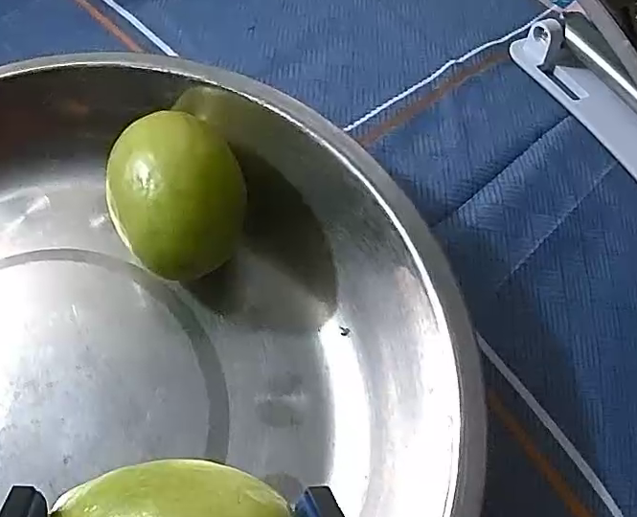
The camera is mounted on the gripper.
- depth at point column 545, row 74: 25 cm.
- point column 419, row 97 observed depth: 23 cm.
- point column 473, row 193 depth estimate: 21 cm.
